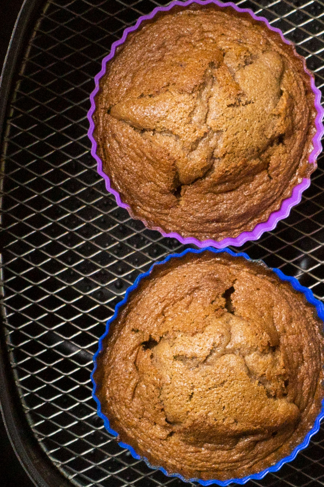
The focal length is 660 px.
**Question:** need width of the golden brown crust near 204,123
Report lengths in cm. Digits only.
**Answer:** 9.5

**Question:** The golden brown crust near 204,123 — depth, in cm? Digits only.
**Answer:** 26.0

